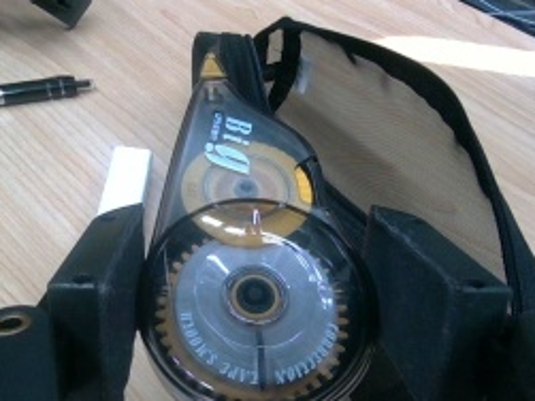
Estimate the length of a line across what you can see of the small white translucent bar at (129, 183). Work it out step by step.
Actual size ≈ 2.0 cm
Edges: (106, 178), (145, 187)
Size in pixels = √((145 − 106)² + (187 − 178)²) = 40 px
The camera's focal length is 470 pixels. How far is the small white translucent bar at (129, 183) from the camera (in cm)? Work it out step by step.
Distance from the camera = focal length × actual size ÷ size in pixels = 470 × 2.0 ÷ 40 = 23.5 cm
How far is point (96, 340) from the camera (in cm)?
7.2
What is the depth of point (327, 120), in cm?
29.2
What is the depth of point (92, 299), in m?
0.070
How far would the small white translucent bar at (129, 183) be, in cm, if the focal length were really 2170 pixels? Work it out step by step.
Distance from the camera = focal length × actual size ÷ size in pixels = 2170 × 2.0 ÷ 40 = 108.5 cm
